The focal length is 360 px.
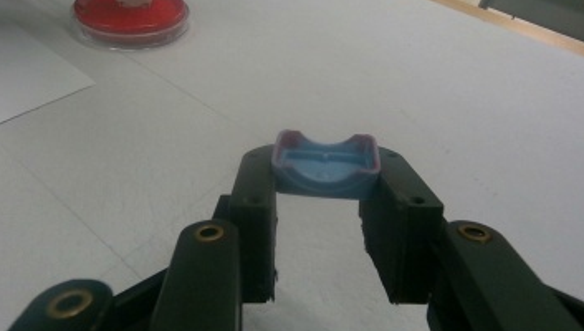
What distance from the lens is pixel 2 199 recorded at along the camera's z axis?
0.498 feet

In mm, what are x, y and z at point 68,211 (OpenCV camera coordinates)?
(-96, 19, 153)

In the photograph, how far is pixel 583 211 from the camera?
0.200 meters

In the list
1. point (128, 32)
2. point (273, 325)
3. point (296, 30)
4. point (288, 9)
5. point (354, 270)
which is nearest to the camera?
point (273, 325)

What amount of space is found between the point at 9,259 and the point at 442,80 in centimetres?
27.8

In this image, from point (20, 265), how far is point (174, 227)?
0.187 ft

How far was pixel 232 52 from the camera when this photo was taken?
0.256m

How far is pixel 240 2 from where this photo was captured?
0.313m

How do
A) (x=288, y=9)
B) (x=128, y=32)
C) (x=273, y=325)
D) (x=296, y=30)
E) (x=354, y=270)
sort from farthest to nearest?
(x=288, y=9), (x=296, y=30), (x=128, y=32), (x=354, y=270), (x=273, y=325)

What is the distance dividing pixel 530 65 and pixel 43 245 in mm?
366

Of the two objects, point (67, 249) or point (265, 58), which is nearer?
point (67, 249)

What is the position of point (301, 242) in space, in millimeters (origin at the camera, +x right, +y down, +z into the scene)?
(4, 34, 160)

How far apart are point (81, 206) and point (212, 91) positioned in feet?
0.333

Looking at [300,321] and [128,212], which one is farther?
[128,212]

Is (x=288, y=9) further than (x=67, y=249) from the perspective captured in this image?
Yes

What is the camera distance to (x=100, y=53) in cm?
23.2

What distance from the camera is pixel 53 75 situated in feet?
0.691

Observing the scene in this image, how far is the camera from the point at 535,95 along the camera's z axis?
0.276m

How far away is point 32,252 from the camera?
0.454ft

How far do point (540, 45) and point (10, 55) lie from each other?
0.430 m

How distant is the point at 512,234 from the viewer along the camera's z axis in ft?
0.592

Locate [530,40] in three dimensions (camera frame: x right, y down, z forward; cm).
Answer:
(22.9, -12.0, 34.2)
